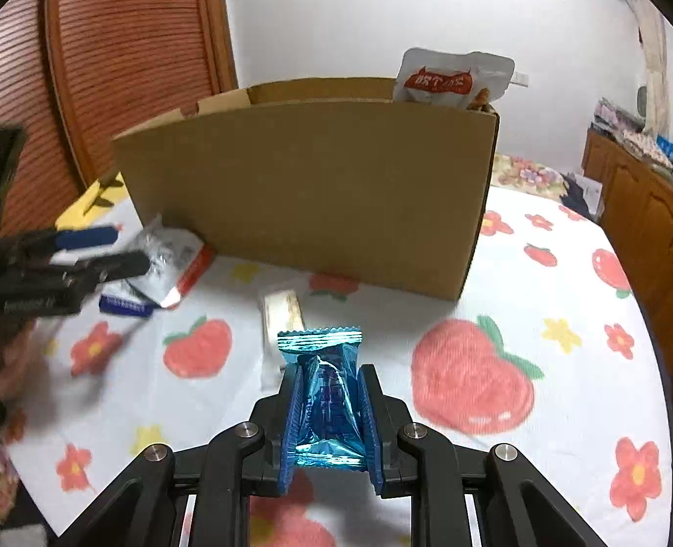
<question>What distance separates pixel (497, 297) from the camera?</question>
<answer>around 19.2 cm</answer>
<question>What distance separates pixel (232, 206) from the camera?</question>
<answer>around 20.4 cm</answer>
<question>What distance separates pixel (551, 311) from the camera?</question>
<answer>around 17.7 cm</answer>
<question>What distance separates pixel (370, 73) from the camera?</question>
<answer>around 168.8 cm</answer>
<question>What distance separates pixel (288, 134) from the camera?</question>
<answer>around 15.2 cm</answer>
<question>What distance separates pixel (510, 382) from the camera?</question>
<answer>around 14.1 cm</answer>
